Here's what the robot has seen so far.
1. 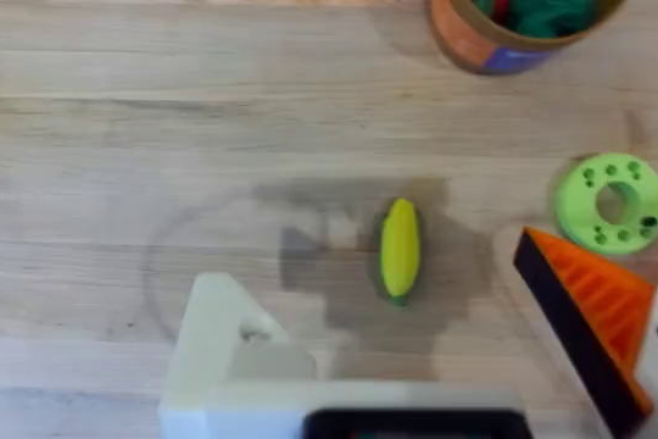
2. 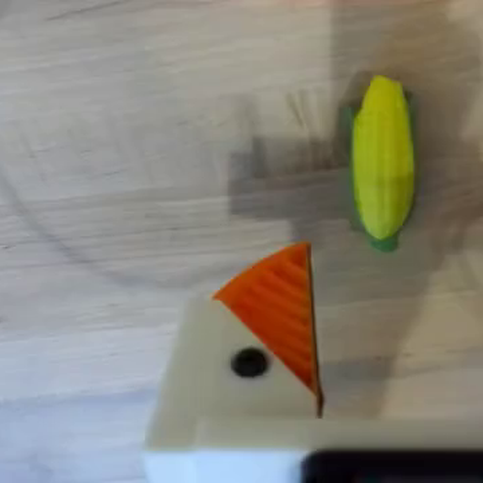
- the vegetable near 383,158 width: 3 cm
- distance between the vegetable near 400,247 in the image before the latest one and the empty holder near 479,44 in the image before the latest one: 17 cm
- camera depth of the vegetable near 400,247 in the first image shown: 38 cm
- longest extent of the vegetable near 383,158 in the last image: 9 cm
